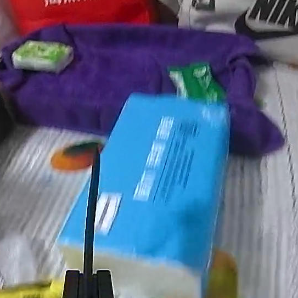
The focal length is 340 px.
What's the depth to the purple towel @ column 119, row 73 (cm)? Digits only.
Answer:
43.5
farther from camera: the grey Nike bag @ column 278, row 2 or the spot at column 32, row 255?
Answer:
grey Nike bag @ column 278, row 2
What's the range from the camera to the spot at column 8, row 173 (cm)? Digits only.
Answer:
31.8
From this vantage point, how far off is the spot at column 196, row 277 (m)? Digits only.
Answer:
0.174
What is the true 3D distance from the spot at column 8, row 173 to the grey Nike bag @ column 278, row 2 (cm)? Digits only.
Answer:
38.7
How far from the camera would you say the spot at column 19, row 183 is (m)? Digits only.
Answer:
0.305
